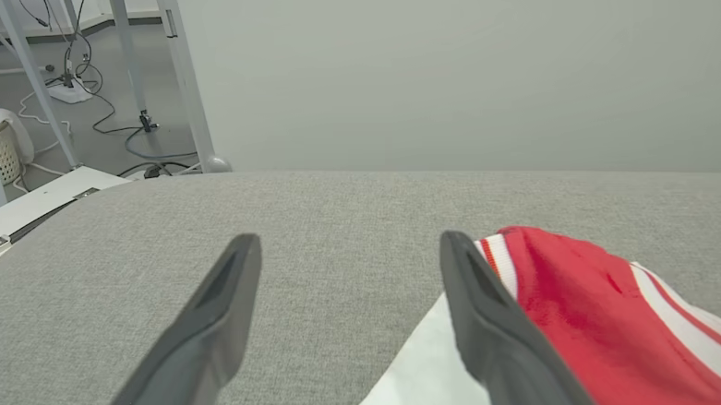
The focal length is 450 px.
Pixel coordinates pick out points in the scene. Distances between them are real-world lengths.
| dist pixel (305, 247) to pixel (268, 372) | 91 mm |
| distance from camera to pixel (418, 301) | 231 mm |
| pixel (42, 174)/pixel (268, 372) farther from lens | pixel (42, 174) |
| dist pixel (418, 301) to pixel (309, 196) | 134 mm |
